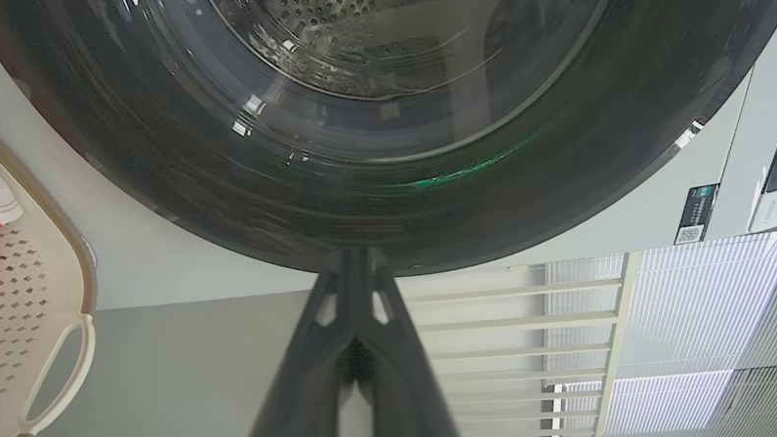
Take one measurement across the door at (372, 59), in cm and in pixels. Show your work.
True span ≈ 46.3 cm
Opposite edges: (1, 59), (756, 59)
Span in the image = 756 − 1 = 755 px
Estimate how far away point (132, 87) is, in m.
0.327
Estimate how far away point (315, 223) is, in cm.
37.8
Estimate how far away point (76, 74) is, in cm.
31.5
